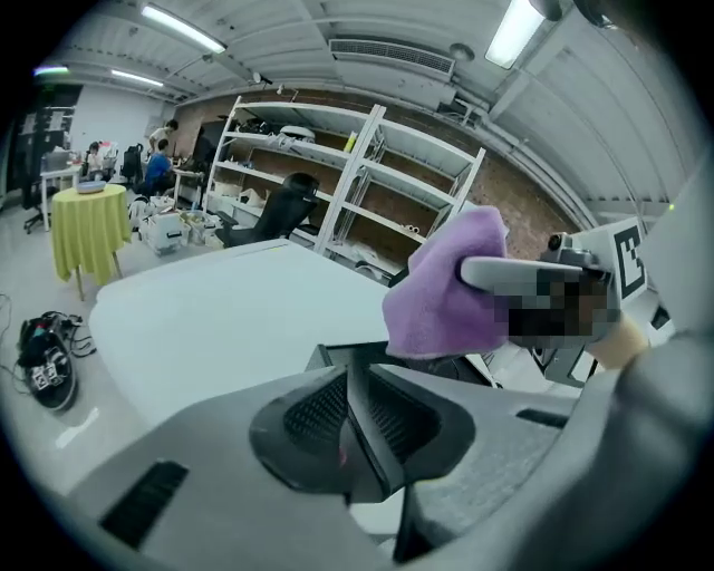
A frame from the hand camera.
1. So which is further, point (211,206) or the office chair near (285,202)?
point (211,206)
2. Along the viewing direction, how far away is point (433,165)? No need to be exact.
1.7 m
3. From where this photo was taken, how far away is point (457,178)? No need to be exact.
1.6 m
